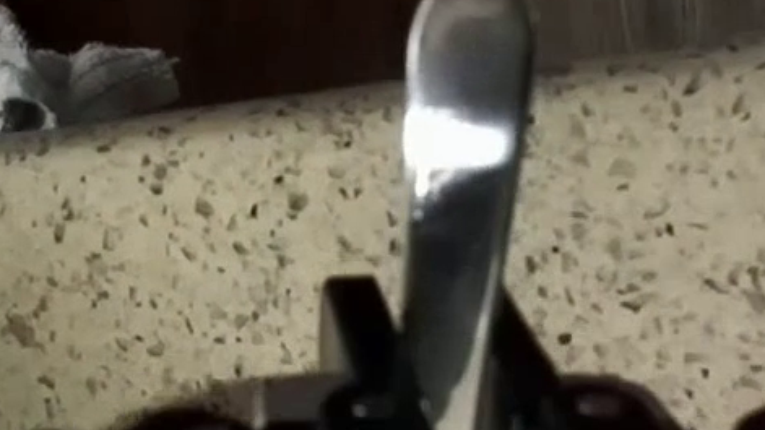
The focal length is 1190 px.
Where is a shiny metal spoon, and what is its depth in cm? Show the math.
Location: (466, 47)
Endpoints: (408, 225), (508, 232)
Span in pixels = √((508 - 408)² + (232 - 225)²) = 100 px
Actual span ≈ 1.1 cm
Distance from the camera = focal length × actual span / span in pixels = 1190 × 1.1 / 100 = 13.1 cm
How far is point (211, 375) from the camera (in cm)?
27.4
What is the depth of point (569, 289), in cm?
24.9
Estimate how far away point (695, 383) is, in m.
0.24
